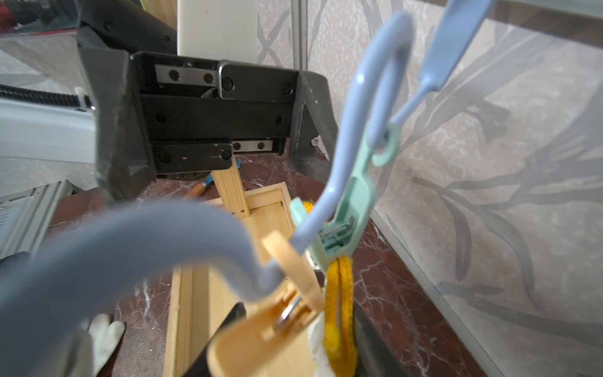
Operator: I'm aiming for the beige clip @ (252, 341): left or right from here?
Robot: left
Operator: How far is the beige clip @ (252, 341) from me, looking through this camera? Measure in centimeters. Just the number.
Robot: 6.5
